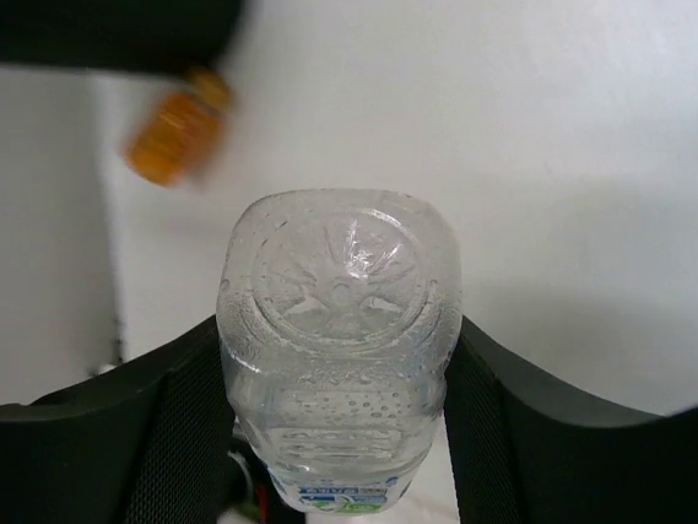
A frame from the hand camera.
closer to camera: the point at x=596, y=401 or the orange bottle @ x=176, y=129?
point at x=596, y=401

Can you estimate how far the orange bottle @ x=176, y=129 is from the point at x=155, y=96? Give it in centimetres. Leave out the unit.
14.1

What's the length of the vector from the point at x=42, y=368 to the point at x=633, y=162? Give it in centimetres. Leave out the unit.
76.4

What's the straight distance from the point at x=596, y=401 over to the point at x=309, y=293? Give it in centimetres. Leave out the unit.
6.8

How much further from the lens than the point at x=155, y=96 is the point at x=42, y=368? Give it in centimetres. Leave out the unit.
12.3

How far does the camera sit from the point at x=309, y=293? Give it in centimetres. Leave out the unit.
12.0

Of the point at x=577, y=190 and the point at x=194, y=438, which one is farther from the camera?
point at x=577, y=190

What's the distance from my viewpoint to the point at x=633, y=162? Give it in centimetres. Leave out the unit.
29.4

